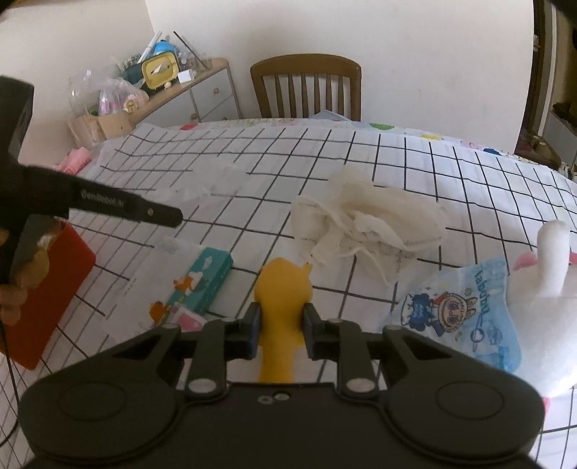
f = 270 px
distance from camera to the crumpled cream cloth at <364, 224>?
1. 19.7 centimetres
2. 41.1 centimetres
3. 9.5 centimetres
1
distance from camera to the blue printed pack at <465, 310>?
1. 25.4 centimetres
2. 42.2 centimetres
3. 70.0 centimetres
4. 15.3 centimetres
4
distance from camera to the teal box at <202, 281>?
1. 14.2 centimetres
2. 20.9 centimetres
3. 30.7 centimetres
2
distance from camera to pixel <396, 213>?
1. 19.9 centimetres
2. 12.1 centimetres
1
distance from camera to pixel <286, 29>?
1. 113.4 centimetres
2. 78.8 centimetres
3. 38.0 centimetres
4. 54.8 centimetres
2
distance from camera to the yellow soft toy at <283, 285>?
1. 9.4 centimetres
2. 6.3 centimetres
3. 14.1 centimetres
3
